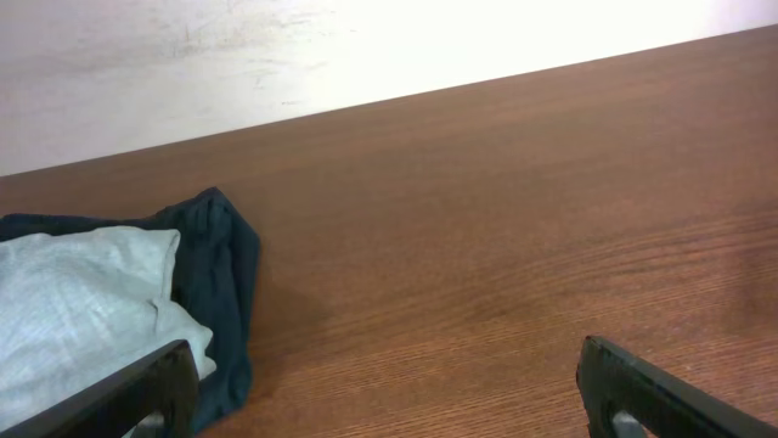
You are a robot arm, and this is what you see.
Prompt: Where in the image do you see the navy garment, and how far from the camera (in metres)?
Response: x=226, y=280, 0.296 m

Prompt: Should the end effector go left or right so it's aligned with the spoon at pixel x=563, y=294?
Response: I don't see a spoon.

